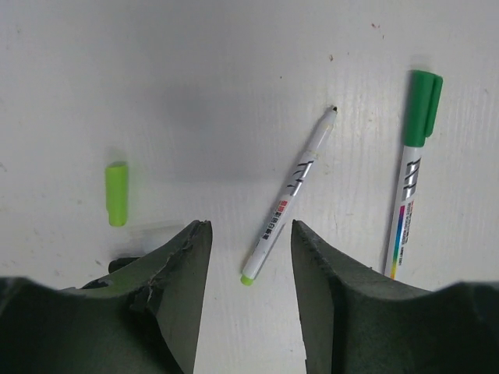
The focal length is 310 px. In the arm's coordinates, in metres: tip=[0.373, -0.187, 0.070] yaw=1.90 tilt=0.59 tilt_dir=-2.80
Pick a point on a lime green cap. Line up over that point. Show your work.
Lime green cap: pixel (117, 171)
Spot straight below the gripper: (251, 195)
Gap right in the picture ≈ -0.084 m
Gap up in the picture ≈ 0.016 m
Picture right, in the arm's axes = (cos(yaw), sin(yaw)) = (cos(1.90), sin(1.90)) = (-0.323, 0.946)
Picture up, in the arm's axes = (-sin(yaw), cos(yaw)) = (-0.946, -0.323)
Move = gap right · picture right + gap up · picture up = -0.084 · (-0.323, 0.946) + 0.016 · (-0.946, -0.323) = (0.012, -0.085) m
Goal = tip + move = (0.373, -0.187) + (0.012, -0.085) = (0.385, -0.272) m
Distance to move = √(0.012² + (-0.085)²) = 0.086 m
Lined up before the move (within 0.02 m)? 0.086 ≥ 0.02, so no
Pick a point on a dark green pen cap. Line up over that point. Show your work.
Dark green pen cap: pixel (425, 85)
Spot straight below the gripper: (251, 195)
Gap right in the picture ≈ 0.095 m
Gap up in the picture ≈ 0.067 m
Picture right, in the arm's axes = (cos(yaw), sin(yaw)) = (cos(1.90), sin(1.90)) = (-0.323, 0.946)
Picture up, in the arm's axes = (-sin(yaw), cos(yaw)) = (-0.946, -0.323)
Move = gap right · picture right + gap up · picture up = 0.095 · (-0.323, 0.946) + 0.067 · (-0.946, -0.323) = (-0.094, 0.068) m
Goal = tip + move = (0.373, -0.187) + (-0.094, 0.068) = (0.279, -0.119) m
Distance to move = √((-0.094)² + 0.068²) = 0.116 m
Lined up before the move (within 0.02 m)? 0.116 ≥ 0.02, so no
